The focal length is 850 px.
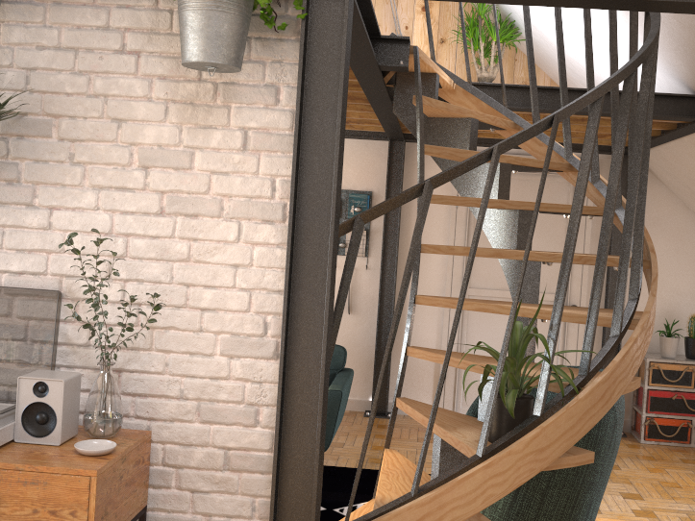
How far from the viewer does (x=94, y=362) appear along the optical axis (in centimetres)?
273

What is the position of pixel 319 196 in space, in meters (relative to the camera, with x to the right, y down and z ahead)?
(-0.08, -0.19, 2.59)

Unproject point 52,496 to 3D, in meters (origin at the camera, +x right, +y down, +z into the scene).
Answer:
(-0.77, 0.61, 2.28)

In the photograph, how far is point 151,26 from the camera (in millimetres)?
2664

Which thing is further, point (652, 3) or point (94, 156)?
point (94, 156)

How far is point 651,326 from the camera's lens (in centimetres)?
332

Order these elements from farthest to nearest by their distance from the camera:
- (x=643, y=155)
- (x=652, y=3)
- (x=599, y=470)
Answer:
(x=599, y=470)
(x=643, y=155)
(x=652, y=3)

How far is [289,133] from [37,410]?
1092 millimetres

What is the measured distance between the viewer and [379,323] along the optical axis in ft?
24.0

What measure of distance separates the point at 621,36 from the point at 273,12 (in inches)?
120

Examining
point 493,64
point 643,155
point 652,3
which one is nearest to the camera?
point 652,3

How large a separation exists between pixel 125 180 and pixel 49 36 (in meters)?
0.51

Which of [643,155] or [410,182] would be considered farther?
[410,182]

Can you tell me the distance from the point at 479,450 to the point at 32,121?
1.80 metres

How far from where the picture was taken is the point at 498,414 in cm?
305

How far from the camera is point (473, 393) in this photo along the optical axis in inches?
288

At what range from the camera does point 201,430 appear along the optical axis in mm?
2702

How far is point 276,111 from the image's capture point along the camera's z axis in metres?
2.64

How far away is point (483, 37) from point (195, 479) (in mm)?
4745

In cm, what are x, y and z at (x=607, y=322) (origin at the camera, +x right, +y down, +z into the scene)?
(103, 25, 334)

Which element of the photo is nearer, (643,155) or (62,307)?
(62,307)

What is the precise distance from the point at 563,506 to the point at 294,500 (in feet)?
6.08

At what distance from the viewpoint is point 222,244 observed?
2.67m
